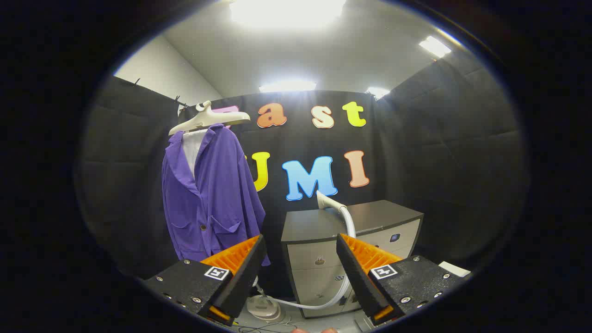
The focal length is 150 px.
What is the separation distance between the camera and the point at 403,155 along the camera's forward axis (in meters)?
0.88

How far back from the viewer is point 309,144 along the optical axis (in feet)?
3.49

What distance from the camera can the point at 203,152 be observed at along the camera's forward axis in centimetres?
43.0

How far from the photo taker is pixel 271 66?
2221mm

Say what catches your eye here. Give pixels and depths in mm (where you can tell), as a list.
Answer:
- dark-topped cabinet (323, 222): 531 mm
- purple jacket (210, 194): 408 mm
- white hanger (208, 119)

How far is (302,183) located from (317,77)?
3003mm

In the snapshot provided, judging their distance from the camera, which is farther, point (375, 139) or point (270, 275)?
point (375, 139)

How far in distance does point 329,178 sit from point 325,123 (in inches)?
19.36

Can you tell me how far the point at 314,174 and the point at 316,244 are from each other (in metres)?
0.67

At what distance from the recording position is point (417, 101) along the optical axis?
2.105 ft

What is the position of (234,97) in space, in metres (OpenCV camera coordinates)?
(-0.537, -0.702, 1.010)

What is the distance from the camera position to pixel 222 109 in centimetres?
97.0

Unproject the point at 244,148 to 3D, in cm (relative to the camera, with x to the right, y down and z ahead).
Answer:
(-39.4, -19.3, 101.1)

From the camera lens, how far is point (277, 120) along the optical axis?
106.3 cm

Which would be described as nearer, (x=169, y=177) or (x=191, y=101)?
(x=169, y=177)

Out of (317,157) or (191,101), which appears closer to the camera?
(317,157)

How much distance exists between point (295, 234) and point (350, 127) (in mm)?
1020

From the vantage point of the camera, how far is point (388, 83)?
2562mm
